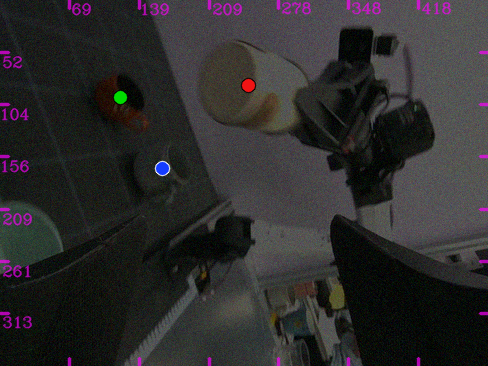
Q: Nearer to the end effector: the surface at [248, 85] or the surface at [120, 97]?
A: the surface at [248, 85]
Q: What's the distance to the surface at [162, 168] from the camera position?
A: 52.4 centimeters
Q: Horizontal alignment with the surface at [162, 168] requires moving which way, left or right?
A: left
